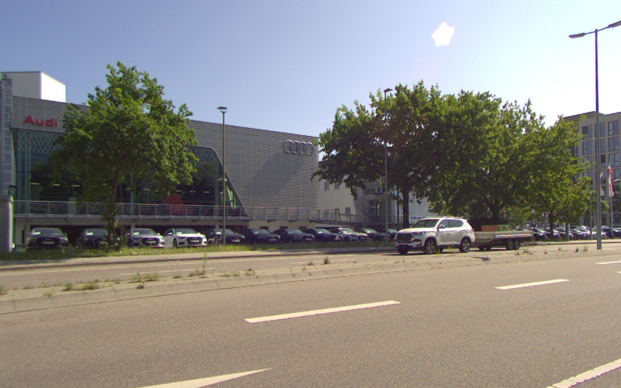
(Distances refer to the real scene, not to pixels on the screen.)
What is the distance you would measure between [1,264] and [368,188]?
152 ft

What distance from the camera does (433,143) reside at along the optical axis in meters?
27.7

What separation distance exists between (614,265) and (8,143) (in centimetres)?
7370

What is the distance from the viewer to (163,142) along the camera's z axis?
19.2 m

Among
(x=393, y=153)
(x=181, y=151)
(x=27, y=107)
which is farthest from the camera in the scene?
(x=27, y=107)

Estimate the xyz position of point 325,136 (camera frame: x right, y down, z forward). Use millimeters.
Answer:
(1022, -3849, 30673)

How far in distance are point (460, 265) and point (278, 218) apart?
35517 mm

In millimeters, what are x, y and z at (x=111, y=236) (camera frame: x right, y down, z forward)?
(-9745, 2020, 20859)

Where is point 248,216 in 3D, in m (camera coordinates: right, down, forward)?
(-6.37, 2.27, 44.01)

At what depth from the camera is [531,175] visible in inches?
1646

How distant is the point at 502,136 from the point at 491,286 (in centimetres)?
3358

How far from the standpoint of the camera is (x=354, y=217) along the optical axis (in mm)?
59552

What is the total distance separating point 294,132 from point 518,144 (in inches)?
923

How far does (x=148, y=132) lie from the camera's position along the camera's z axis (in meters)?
18.5

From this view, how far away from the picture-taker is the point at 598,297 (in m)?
8.26

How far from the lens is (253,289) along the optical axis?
8319mm

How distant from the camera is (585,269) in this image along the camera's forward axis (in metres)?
12.7

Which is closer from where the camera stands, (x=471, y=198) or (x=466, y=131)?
(x=466, y=131)

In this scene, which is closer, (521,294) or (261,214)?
(521,294)

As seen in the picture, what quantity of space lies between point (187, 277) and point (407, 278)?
4.95 m

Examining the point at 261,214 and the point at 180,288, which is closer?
the point at 180,288

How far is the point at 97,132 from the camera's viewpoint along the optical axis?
18871mm

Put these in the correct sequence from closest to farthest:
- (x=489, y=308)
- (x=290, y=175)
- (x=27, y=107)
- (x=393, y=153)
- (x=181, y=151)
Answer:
1. (x=489, y=308)
2. (x=181, y=151)
3. (x=393, y=153)
4. (x=27, y=107)
5. (x=290, y=175)
